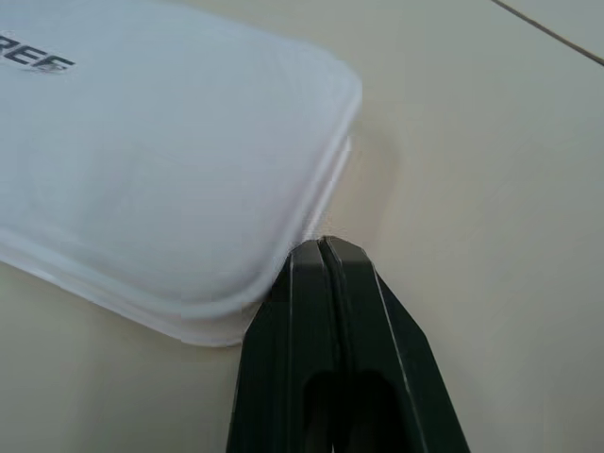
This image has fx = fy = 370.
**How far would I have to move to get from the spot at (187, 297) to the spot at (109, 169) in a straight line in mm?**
40 mm

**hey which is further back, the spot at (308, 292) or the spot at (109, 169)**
the spot at (109, 169)

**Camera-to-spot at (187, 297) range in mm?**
81 mm

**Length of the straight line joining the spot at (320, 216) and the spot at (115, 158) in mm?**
55 mm

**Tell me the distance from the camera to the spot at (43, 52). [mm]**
117 mm

